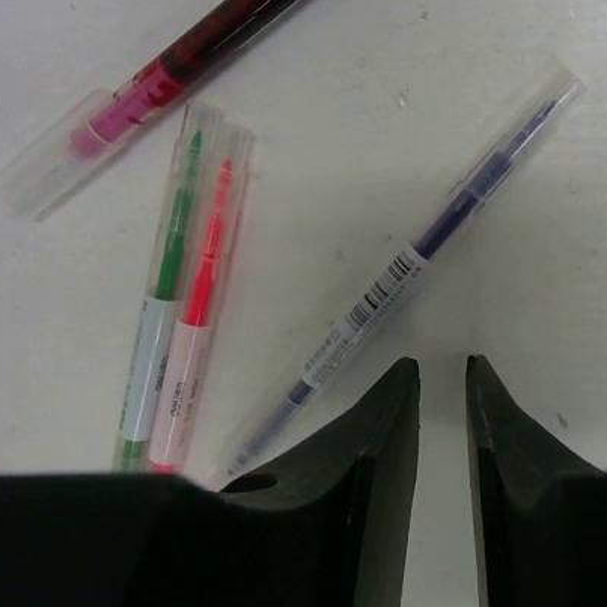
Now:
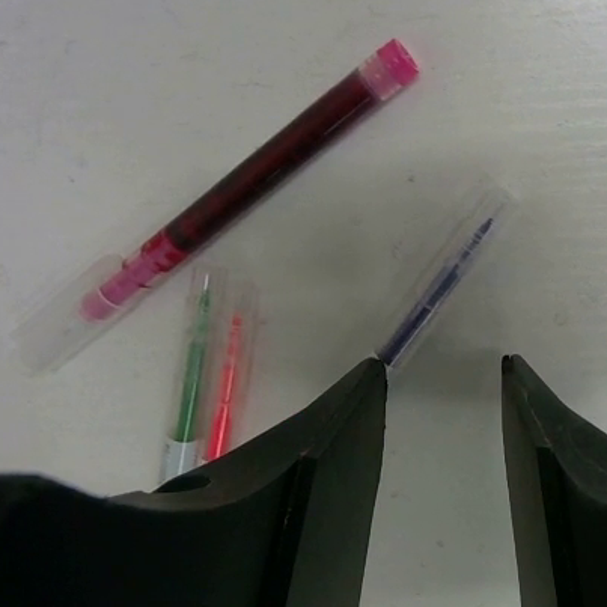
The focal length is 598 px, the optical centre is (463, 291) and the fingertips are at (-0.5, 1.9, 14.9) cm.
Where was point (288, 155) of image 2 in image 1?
out of view
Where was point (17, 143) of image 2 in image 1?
out of view
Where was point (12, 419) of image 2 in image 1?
out of view
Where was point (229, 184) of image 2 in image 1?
[230, 6]
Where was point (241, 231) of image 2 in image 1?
[239, 66]
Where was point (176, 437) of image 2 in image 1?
[156, 294]
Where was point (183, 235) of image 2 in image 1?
[178, 63]
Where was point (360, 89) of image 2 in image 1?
out of view
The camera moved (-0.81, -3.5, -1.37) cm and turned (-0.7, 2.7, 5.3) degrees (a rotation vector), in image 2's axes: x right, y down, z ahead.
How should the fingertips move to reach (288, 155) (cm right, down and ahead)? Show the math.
Same point in image 1: out of view, so can't triangulate
Depth ≈ 14.0 cm
Right of the camera = (x - centre x) × depth / focal length = (288 - 463) × 14.0 / 598 = -4.1 cm
Down from the camera = (y - centre y) × depth / focal length = (155 - 291) × 14.0 / 598 = -3.2 cm
Offset = (right, down, depth) - fingertips = (-4.1, -3.2, 14.0) - (-0.5, 1.9, 14.9) = (-3.6, -5.1, -0.9) cm
Between the fingers? no
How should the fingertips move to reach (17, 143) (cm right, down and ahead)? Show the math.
Same point in image 1: out of view, so can't triangulate
Depth ≈ 15.5 cm
Right of the camera ≈ -11.8 cm
Down from the camera ≈ -3.9 cm
Offset = (right, down, depth) - fingertips = (-11.8, -3.9, 15.5) - (-0.5, 1.9, 14.9) = (-11.3, -5.8, 0.6) cm
Between the fingers? no
